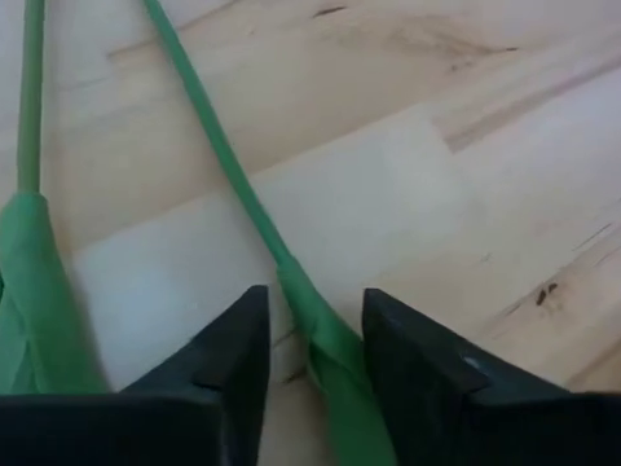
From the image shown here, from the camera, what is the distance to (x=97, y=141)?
0.104 m

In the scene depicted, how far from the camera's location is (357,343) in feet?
0.336

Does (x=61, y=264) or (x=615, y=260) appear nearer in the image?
(x=61, y=264)

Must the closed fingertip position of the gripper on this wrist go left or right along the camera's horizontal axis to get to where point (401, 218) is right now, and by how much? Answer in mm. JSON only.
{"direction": "right", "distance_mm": 25}

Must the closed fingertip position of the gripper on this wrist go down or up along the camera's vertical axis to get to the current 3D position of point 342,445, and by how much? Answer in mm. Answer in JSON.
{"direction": "down", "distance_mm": 30}

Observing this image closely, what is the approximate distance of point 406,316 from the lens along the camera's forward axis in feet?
0.292

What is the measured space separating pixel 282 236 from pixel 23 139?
0.069 metres

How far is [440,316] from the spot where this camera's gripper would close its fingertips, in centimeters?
3.5

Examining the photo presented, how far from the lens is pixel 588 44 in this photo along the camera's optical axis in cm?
16.7

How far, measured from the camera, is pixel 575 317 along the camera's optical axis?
0.129 m

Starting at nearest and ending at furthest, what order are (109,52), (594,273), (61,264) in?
1. (61,264)
2. (109,52)
3. (594,273)

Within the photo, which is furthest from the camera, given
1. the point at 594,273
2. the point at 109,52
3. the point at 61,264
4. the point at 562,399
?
the point at 594,273

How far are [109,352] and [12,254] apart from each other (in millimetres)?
31

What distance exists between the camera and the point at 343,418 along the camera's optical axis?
0.099 meters

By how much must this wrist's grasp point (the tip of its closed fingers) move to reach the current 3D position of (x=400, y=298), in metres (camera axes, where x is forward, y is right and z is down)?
(0.006, 0.023, -0.002)

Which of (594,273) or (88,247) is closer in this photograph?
(88,247)

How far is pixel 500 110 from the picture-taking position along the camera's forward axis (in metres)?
0.146

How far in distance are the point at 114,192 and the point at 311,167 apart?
53 millimetres

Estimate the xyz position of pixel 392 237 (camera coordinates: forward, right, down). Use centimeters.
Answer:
(12.1, 2.3, 0.1)

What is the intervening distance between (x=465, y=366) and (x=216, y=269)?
2.39 inches

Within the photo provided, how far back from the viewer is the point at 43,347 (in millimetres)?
84

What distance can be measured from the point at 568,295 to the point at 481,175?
0.044m

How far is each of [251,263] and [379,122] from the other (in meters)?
0.062

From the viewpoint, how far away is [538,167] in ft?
0.468

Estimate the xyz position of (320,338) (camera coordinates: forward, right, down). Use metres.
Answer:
(0.100, 0.002, 0.025)

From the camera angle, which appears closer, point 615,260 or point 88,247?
point 88,247

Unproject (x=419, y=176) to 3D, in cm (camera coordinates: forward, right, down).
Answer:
(13.0, 3.3, -1.7)
